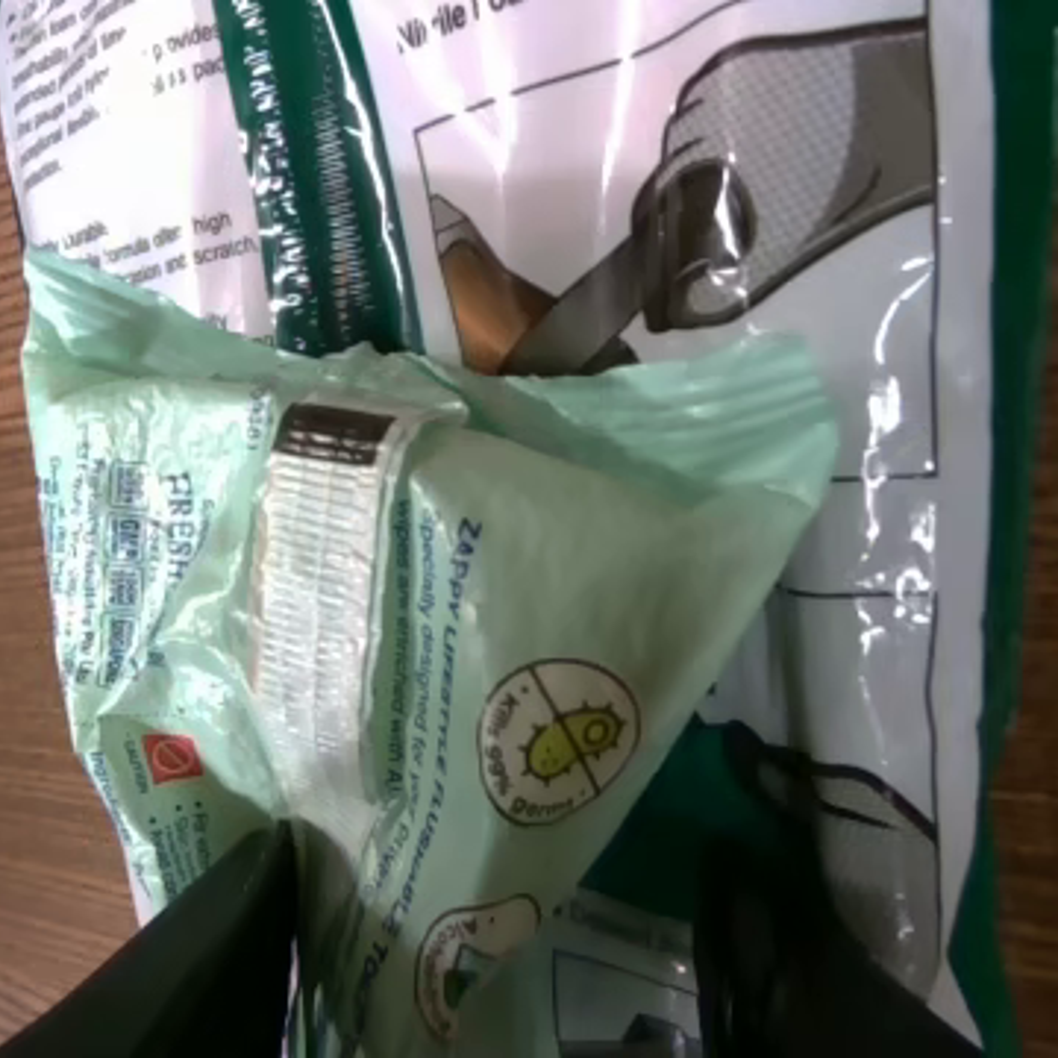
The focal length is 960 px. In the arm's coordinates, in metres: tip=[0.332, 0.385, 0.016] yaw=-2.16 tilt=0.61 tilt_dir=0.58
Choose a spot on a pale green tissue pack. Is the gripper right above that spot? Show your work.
Pale green tissue pack: at (418, 568)
Where the gripper would land: (493, 876)
Error right in the image ≈ 0.004 m
Error up in the image ≈ 0.035 m
Image right, in the arm's axes = (cos(yaw), sin(yaw)) = (cos(-2.16), sin(-2.16)) = (-0.556, -0.831)
Image up, in the arm's axes = (-sin(yaw), cos(yaw)) = (0.831, -0.556)
Move = error right × image right + error up × image up = 0.004 × (-0.556, -0.831) + 0.035 × (0.831, -0.556) = (0.027, -0.023) m
New position = tip + move = (0.332, 0.385) + (0.027, -0.023) = (0.359, 0.362) m
Distance to move = √(0.027² + (-0.023)²) = 0.035 m
Lined up (within 0.02 m)? 0.035 ≥ 0.02, so no
